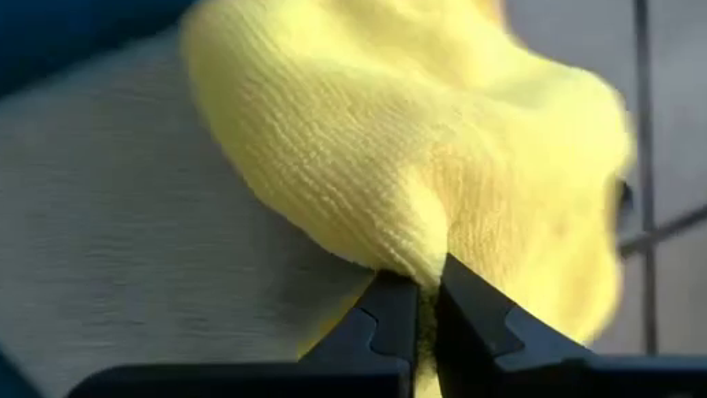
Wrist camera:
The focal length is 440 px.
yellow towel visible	true
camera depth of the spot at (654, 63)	379 mm
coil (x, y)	no coil in this image
